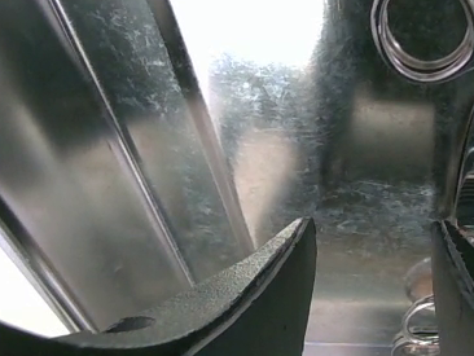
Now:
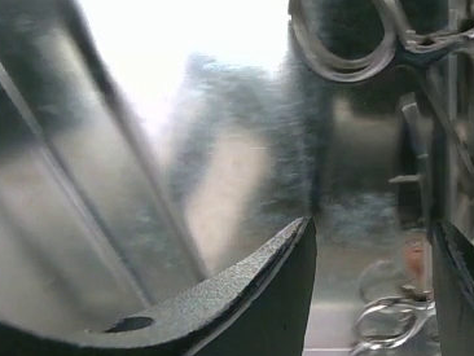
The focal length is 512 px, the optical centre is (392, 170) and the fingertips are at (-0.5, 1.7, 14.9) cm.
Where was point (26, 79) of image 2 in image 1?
[111, 72]
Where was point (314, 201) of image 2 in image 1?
[375, 197]
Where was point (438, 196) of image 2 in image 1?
out of view
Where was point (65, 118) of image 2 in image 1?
[143, 110]
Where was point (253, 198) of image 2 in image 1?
[311, 192]
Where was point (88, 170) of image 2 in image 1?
[158, 161]
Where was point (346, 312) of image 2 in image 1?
[392, 308]
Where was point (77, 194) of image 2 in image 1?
[145, 184]
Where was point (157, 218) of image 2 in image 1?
[219, 210]
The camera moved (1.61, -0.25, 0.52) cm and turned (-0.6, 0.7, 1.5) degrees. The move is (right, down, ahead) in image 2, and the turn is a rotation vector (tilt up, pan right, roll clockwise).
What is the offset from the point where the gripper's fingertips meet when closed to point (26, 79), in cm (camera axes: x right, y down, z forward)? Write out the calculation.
Match in image 1: (111, 72)
Lens distortion: small
With the camera's turn undone = (111, 72) rotated by (0.6, -0.7, -1.5) degrees = (100, 73)
Parallax in x = 100 - 26 = 74 px
Pixels from centre = 100 - 392 = -292 px
Depth = (focal length · move right - pixels from centre · move ahead) / parallax = (512 · 1.61 - (-292) · 0.52) / 74 = (824.32 - (-151.84)) / 74 = 976.16 / 74 = 13.2 cm
Right of the camera ≈ -9.6 cm
Down from the camera ≈ -2.4 cm
Offset = (right, down, depth) - fingertips = (-9.6, -2.4, 13.2) - (-0.5, 1.7, 14.9) = (-9.1, -4.1, -1.7) cm
Between the fingers? no
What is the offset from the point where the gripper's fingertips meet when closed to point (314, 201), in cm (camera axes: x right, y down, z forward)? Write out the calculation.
Match in image 1: (375, 197)
Lens distortion: small
With the camera's turn undone = (375, 197) rotated by (0.6, -0.7, -1.5) degrees = (369, 192)
Parallax in x = 369 - 314 = 55 px
Pixels from centre = 369 - 392 = -23 px
Depth = (focal length · move right - pixels from centre · move ahead) / parallax = (512 · 1.61 - (-23) · 0.52) / 55 = (824.32 - (-11.96)) / 55 = 836.28 / 55 = 15.2 cm
Right of the camera = (x - centre x) · depth / focal length = (314 - 392) · 15.2 / 512 = -2.3 cm
Down from the camera = (y - centre y) · depth / focal length = (201 - 170) · 15.2 / 512 = 0.9 cm
Offset = (right, down, depth) - fingertips = (-2.3, 0.9, 15.2) - (-0.5, 1.7, 14.9) = (-1.8, -0.8, 0.3) cm
Between the fingers? maybe
